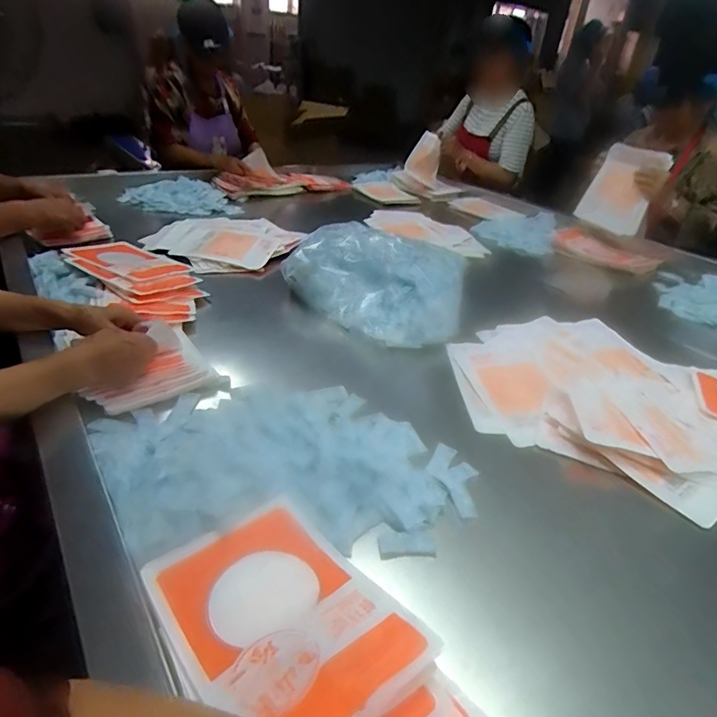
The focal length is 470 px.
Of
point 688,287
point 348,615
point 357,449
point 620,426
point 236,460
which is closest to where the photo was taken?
point 348,615

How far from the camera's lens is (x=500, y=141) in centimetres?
198.4

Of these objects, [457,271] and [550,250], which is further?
[550,250]

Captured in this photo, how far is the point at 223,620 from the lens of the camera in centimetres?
42.6

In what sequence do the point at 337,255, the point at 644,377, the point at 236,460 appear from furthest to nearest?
1. the point at 337,255
2. the point at 644,377
3. the point at 236,460

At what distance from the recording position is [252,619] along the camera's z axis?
1.391 feet

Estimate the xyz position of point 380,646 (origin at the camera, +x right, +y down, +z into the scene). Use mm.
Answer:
(18, 230, 378)

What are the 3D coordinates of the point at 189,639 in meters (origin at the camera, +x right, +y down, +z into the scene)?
(-0.149, 0.246, 0.415)

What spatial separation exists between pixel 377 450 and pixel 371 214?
1.245 m

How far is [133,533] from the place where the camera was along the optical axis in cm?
49.2

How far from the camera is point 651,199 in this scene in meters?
1.466

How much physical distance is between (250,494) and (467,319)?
1397mm

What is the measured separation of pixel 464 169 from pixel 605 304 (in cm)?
96.2

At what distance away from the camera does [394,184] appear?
208.5 centimetres

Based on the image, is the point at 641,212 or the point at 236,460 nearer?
the point at 236,460

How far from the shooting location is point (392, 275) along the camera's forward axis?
103.2 cm

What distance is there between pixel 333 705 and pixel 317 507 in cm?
23.5

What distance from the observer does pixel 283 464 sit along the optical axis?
58.4cm

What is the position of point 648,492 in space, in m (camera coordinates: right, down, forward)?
(0.401, 0.185, 0.654)

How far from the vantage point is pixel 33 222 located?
108.6cm

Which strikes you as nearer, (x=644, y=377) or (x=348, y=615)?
(x=348, y=615)

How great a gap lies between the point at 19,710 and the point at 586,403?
2.430 ft

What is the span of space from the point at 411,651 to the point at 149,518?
11.88 inches
